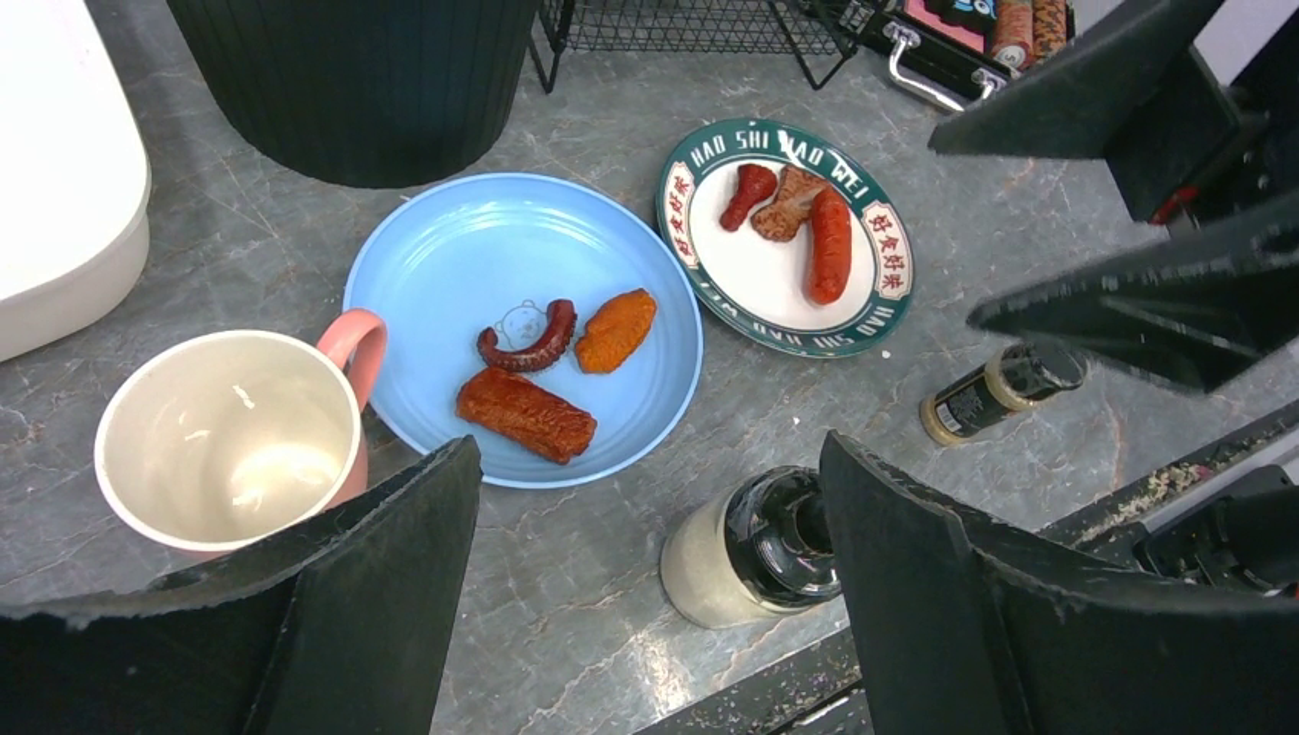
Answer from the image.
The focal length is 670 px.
If the wrist turned the camera away from the pink-handled mug, would it be turning left or right? right
If the camera had to dodge the pink-handled mug, which way should it dodge, left or right? right
